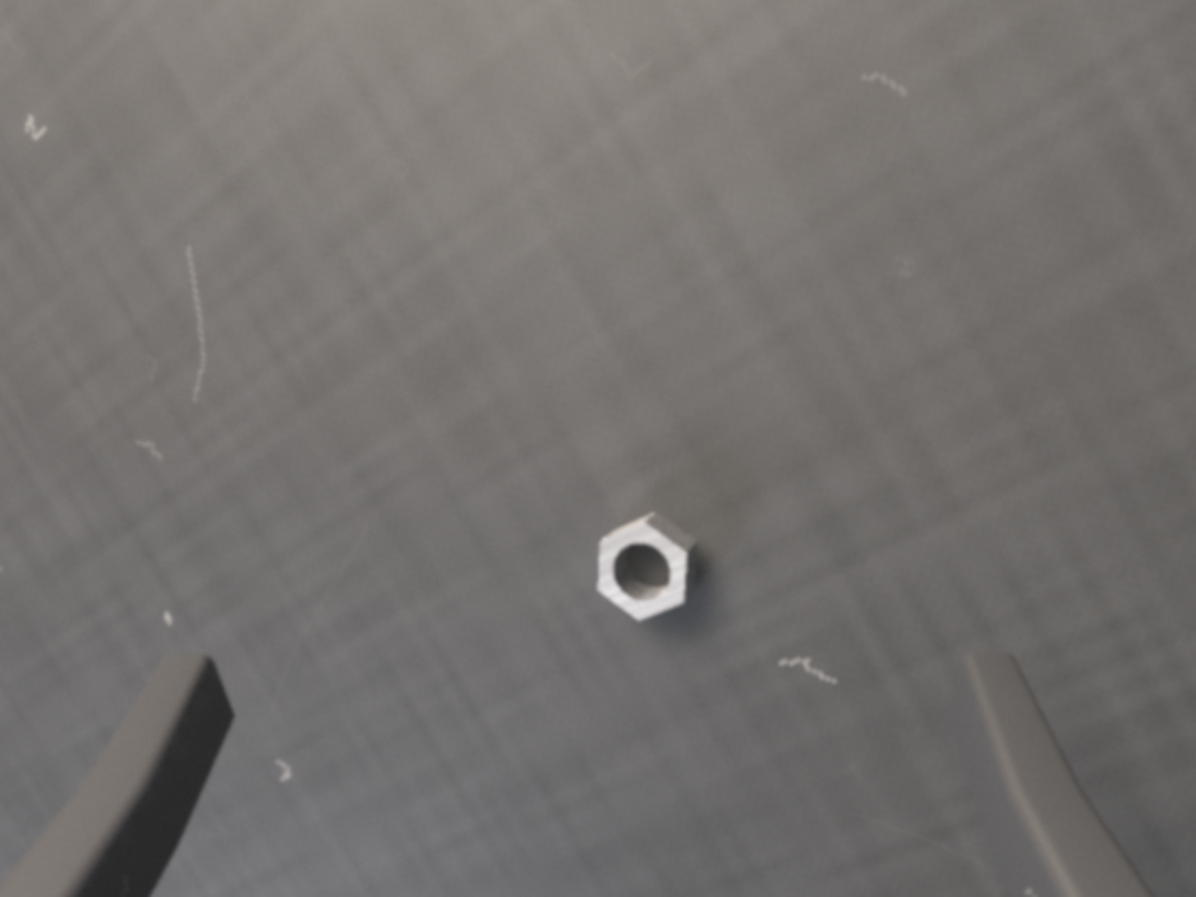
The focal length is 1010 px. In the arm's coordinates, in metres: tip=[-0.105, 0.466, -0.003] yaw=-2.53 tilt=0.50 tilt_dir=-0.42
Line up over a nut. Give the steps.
Nut: at (632, 587)
Going straight down, the gripper lands at: (664, 597)
Error right in the image ≈ -0.007 m
Error up in the image ≈ 0.000 m
Image right, in the arm's axes = (cos(yaw), sin(yaw)) = (cos(-2.53), sin(-2.53)) = (-0.819, -0.574)
Image up, in the arm's axes = (-sin(yaw), cos(yaw)) = (0.574, -0.819)
Move = error right × image right + error up × image up = -0.007 × (-0.819, -0.574) + 0.000 × (0.574, -0.819) = (0.006, 0.004) m
Goal = tip + move = (-0.105, 0.466) + (0.006, 0.004) = (-0.099, 0.470) m
Distance to move = √(0.006² + 0.004²) = 0.007 m
Already lined up (within 0.02 m)? 0.007 < 0.02, so yes
